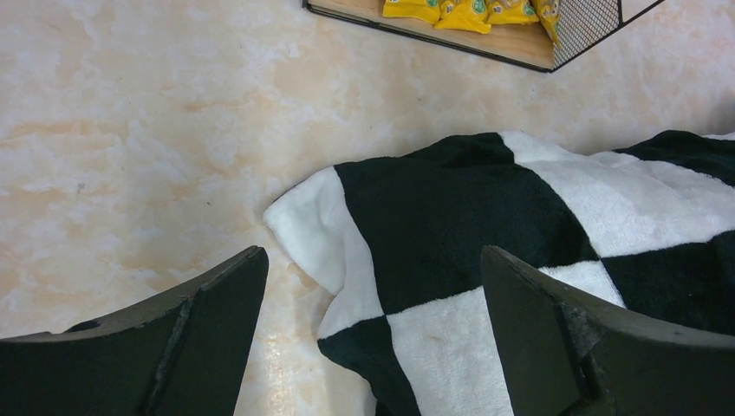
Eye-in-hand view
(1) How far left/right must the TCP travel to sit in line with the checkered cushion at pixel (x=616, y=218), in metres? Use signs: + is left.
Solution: -0.167
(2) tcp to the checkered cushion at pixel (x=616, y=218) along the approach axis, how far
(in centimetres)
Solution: 7.8
